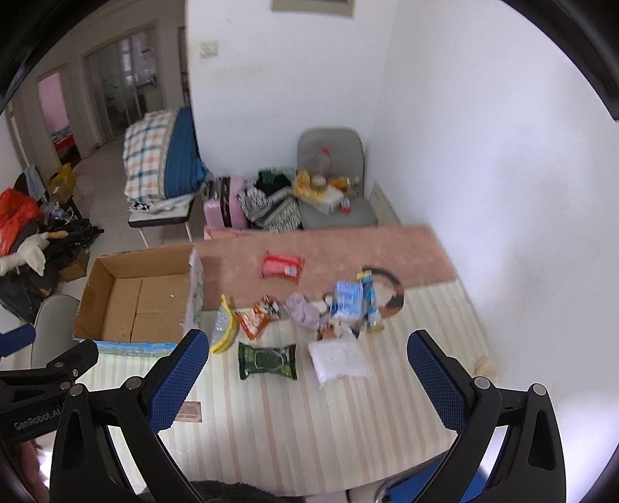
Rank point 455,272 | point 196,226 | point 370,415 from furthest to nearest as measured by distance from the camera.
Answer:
point 196,226
point 455,272
point 370,415

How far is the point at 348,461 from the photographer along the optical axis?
372mm

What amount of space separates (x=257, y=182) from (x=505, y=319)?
1368 millimetres

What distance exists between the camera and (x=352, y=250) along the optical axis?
2.360 feet

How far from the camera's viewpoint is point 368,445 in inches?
15.54

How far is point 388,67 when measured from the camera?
852mm

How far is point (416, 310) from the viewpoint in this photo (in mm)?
609

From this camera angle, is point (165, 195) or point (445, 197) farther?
point (165, 195)

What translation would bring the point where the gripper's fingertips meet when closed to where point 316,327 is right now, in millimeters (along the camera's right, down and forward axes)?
(19, 124, 428)

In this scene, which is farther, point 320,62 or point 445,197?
point 320,62

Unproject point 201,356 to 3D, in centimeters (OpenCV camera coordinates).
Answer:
(-5.0, 4.5, 9.7)

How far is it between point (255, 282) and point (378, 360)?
0.379m

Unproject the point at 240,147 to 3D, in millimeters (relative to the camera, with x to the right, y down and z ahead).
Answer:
(-398, -663, 1231)

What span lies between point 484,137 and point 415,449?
0.840m

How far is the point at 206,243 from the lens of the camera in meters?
0.693

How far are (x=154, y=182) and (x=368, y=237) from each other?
119.6cm

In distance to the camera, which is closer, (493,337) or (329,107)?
(493,337)

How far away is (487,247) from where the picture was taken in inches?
21.44

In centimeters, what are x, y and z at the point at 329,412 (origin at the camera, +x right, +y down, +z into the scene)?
(4.7, 33.2, 44.3)

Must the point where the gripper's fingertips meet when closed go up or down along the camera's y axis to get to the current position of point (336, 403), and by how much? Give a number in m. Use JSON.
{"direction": "down", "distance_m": 0.278}

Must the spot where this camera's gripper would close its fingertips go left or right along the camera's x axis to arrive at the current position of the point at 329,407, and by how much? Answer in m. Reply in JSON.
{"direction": "right", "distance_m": 0.045}

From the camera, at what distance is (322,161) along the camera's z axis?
49.91 inches

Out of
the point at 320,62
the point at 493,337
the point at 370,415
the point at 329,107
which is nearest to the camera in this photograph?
the point at 370,415

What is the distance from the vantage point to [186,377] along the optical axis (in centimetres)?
8.1

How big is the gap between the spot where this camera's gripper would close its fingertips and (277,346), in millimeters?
438

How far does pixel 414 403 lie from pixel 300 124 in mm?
1350

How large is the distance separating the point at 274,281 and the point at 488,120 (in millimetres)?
778
